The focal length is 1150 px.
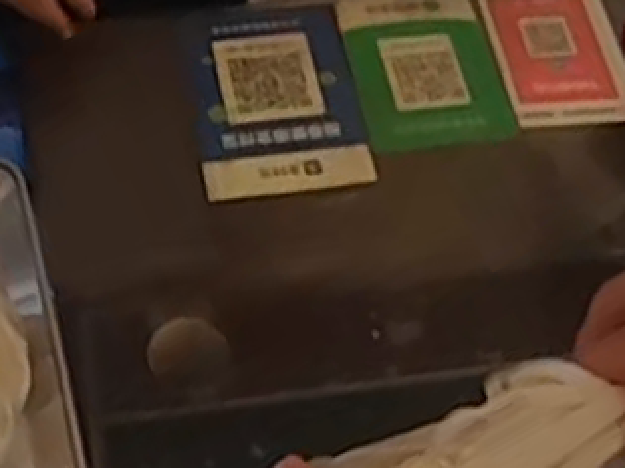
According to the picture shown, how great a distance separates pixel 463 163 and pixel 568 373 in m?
0.547

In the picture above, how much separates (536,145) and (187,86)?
27.3cm

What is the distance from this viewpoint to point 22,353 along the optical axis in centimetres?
58.6

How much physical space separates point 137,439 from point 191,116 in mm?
272

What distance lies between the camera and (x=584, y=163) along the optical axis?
89.7 cm

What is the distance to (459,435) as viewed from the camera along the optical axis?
386 millimetres

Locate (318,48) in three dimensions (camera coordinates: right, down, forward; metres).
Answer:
(0.005, -0.148, 0.918)

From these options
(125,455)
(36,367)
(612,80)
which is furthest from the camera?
(612,80)

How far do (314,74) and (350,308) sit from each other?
0.696 feet

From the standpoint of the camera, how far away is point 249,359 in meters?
0.769

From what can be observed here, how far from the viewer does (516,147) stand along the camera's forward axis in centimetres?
88.2

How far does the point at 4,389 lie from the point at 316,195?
1.090ft

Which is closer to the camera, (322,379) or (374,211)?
(322,379)

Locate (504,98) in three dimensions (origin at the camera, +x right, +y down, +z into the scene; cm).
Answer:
(15.0, -10.6, 90.3)

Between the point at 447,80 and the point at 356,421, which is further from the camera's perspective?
the point at 447,80

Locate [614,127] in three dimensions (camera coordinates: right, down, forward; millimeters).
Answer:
(234, -82, 903)

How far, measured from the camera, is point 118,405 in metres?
0.727

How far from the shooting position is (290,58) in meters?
0.911

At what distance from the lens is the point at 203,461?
0.717 metres

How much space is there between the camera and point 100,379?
73.3cm

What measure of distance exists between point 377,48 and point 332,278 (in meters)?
0.212

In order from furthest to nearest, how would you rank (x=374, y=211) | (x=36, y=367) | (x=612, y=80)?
(x=612, y=80), (x=374, y=211), (x=36, y=367)

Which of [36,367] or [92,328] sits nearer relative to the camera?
[36,367]
